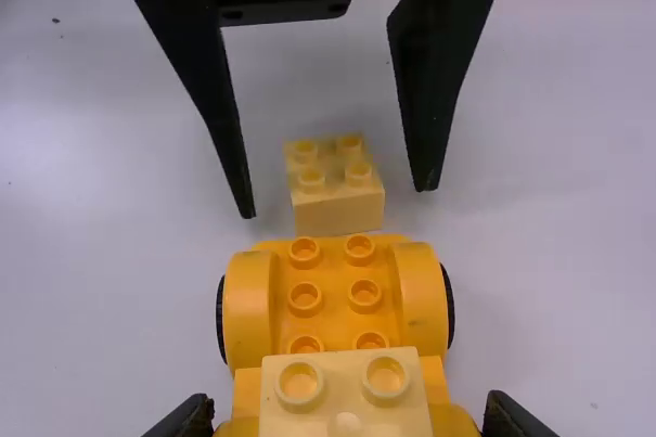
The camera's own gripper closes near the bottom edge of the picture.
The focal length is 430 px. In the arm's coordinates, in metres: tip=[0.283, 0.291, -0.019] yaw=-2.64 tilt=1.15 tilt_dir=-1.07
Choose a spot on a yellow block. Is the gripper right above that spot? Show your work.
Yellow block: at (358, 291)
Going straight down, the gripper lands at: (351, 418)
Error right in the image ≈ 0.002 m
Error up in the image ≈ 0.037 m
Image right, in the arm's axes = (cos(yaw), sin(yaw)) = (cos(-2.64), sin(-2.64)) = (-0.877, -0.481)
Image up, in the arm's axes = (-sin(yaw), cos(yaw)) = (0.481, -0.877)
Move = error right × image right + error up × image up = 0.002 × (-0.877, -0.481) + 0.037 × (0.481, -0.877) = (0.016, -0.033) m
Goal = tip + move = (0.283, 0.291) + (0.016, -0.033) = (0.299, 0.258) m
Length of the move = √(0.016² + (-0.033)²) = 0.037 m
Lined up (within 0.02 m)? 0.037 ≥ 0.02, so no
